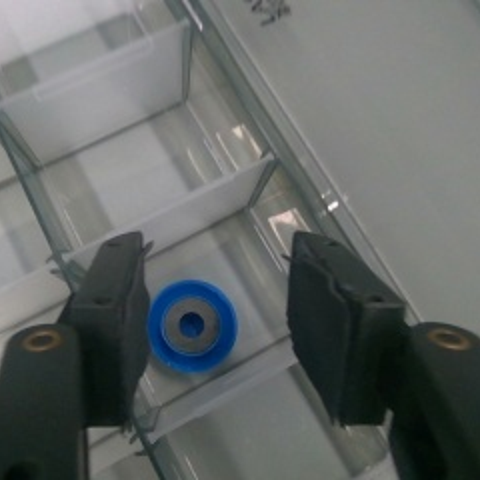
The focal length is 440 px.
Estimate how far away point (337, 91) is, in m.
0.164
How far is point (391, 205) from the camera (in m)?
0.155
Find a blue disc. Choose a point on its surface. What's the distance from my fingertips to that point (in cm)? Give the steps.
Where the fingertips would meet: at (213, 265), depth ~ 11.2 cm
Blue disc: at (193, 329), depth ~ 14.0 cm
Forward = object depth - fingertip depth = 14.0 - 11.2 = 2.8 cm
Right of the fingertips ~ -0.4 cm
Down from the fingertips ~ 2.2 cm
Distance = sqrt(forward**2 + right**2 + down**2) = sqrt(2.8**2 + (-0.4)**2 + 2.2**2) = 3.6 cm
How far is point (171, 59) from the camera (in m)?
0.137
